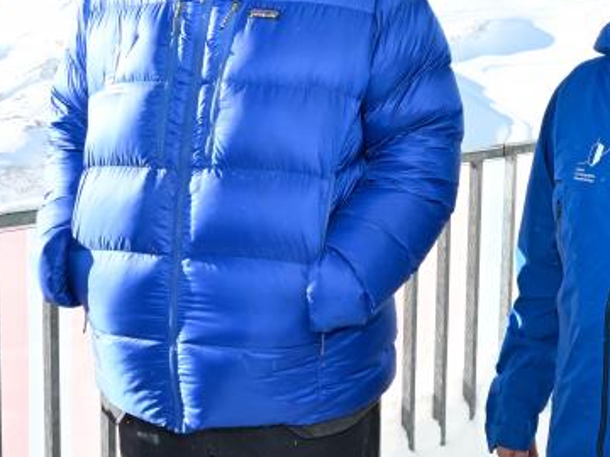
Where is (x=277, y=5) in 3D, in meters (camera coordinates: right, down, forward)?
(-0.05, -0.41, 1.73)

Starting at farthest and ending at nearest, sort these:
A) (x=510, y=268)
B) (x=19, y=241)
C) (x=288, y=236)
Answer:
(x=510, y=268), (x=19, y=241), (x=288, y=236)

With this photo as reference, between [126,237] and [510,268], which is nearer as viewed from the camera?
[126,237]

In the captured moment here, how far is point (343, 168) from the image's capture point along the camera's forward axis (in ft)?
5.80

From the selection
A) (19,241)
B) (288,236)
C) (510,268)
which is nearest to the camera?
(288,236)

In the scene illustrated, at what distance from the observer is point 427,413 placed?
3812 mm

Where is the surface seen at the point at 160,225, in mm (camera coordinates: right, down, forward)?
(-263, -7, 1762)

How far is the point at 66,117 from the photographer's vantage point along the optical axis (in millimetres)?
2092

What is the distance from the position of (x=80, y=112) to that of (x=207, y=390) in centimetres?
71

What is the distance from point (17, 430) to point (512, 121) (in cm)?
3406

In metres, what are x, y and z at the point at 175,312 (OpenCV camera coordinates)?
(-0.23, 0.15, 1.77)

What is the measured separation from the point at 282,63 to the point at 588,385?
0.79m

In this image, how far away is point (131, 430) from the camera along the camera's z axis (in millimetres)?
1923

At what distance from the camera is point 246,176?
5.59 feet

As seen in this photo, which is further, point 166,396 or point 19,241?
point 19,241

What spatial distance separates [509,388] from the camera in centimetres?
199

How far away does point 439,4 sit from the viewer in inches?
2695

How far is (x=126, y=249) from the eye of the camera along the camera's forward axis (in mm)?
1810

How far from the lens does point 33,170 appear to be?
47.7 metres

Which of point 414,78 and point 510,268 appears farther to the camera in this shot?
point 510,268

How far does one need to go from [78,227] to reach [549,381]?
101 centimetres

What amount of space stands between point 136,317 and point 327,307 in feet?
1.21

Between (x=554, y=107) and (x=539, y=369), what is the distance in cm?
54
